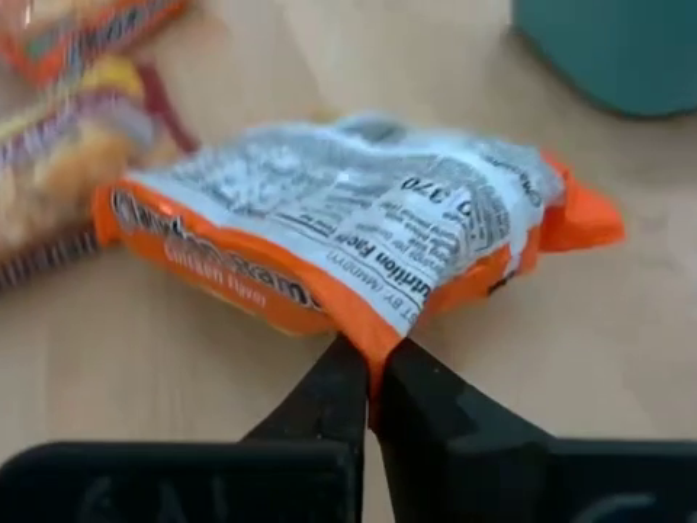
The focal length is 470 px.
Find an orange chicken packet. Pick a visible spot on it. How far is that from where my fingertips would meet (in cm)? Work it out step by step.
Where the fingertips would meet: pixel (361, 344), depth ≈ 10.9 cm
Orange chicken packet: pixel (350, 224), depth ≈ 11.1 cm
Ahead = object depth - fingertip depth = 11.1 - 10.9 = 0.2 cm
Right of the fingertips ≈ -0.2 cm
Down from the fingertips ≈ -2.8 cm
Total distance = sqrt(ahead^2 + right^2 + down^2) = sqrt(0.2^2 + (-0.2)^2 + (-2.8)^2) = 2.8 cm
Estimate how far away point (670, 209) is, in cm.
19.2
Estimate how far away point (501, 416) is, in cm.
6.4
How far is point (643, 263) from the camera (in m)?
0.18
